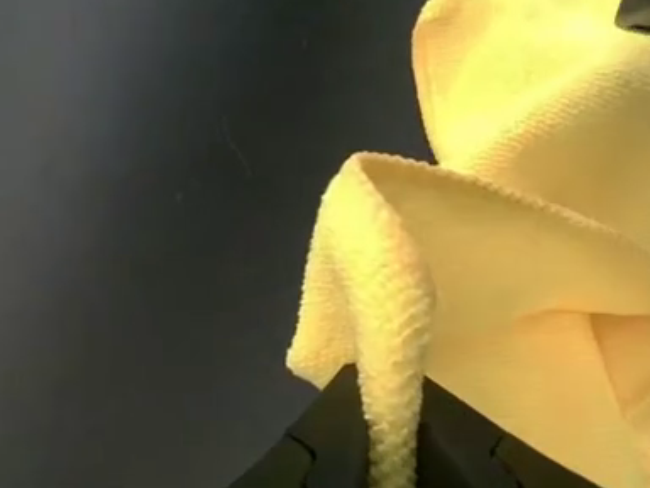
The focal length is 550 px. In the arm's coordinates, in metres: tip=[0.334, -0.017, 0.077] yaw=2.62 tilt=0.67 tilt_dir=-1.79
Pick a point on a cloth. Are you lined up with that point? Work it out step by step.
Cloth: at (579, 265)
Going straight down, the gripper lands at: (417, 418)
Gap right in the image ≈ 0.049 m
Gap up in the image ≈ 0.036 m
Image right, in the arm's axes = (cos(yaw), sin(yaw)) = (cos(2.62), sin(2.62)) = (-0.867, 0.498)
Image up, in the arm's axes = (-sin(yaw), cos(yaw)) = (-0.498, -0.867)
Move = gap right * image right + gap up * image up = 0.049 * (-0.867, 0.498) + 0.036 * (-0.498, -0.867) = (-0.060, -0.007) m
New position = tip + move = (0.334, -0.017) + (-0.060, -0.007) = (0.274, -0.024) m
Distance to move = sqrt((-0.060)^2 + (-0.007)^2) = 0.060 m
Lined up (within 0.02 m)? 0.060 >= 0.02, so no
